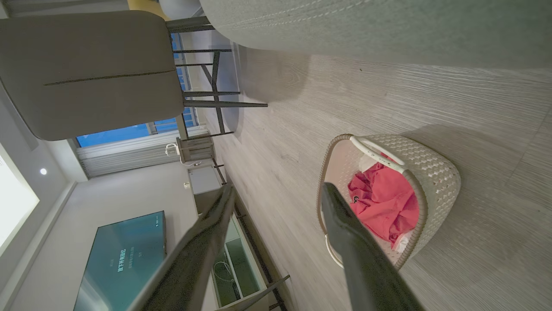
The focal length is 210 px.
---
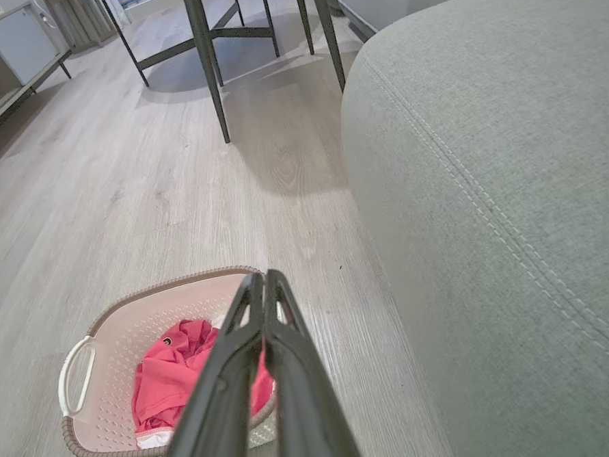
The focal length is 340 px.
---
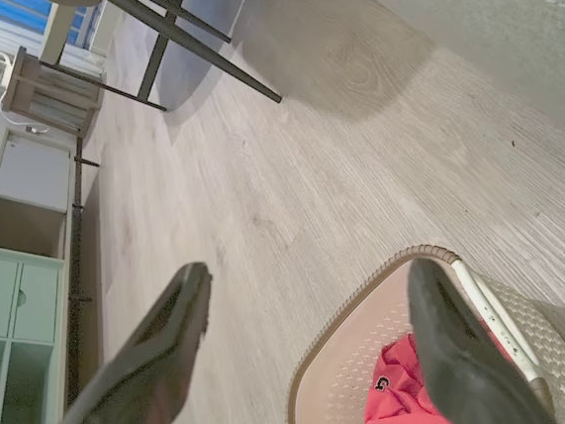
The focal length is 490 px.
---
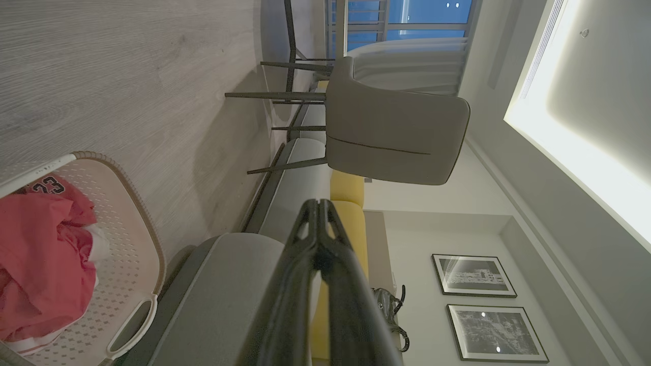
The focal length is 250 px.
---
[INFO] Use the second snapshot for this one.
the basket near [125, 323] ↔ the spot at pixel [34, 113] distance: 82 inches
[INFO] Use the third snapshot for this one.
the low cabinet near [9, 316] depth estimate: 68 inches
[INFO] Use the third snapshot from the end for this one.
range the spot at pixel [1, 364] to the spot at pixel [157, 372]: 19 inches
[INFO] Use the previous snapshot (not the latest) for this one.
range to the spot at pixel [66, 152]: 104 inches
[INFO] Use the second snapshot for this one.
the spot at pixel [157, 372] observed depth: 18 inches
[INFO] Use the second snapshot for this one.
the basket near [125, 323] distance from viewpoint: 19 inches
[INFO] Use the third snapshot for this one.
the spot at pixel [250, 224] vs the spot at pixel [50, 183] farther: the spot at pixel [50, 183]
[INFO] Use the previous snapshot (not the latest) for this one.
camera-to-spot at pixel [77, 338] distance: 83 inches
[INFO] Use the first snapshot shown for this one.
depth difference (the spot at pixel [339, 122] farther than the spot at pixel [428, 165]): 11 inches
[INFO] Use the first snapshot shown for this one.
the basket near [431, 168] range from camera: 13 inches
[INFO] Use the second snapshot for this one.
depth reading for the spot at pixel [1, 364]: 25 inches
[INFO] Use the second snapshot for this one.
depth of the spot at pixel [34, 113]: 72 inches
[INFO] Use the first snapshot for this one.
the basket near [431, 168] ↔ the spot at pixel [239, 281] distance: 70 inches
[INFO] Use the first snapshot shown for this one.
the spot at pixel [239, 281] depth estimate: 67 inches
